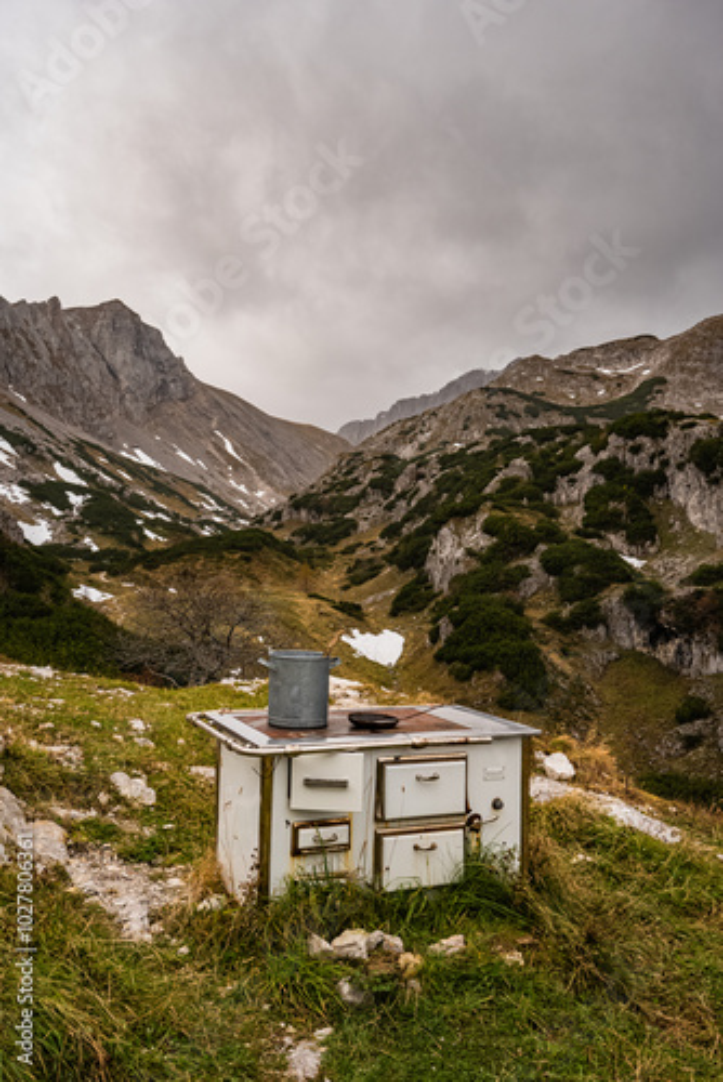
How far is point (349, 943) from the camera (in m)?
4.029
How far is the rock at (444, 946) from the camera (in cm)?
425.8
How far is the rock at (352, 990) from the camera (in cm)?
371.5
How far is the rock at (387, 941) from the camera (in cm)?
410.5
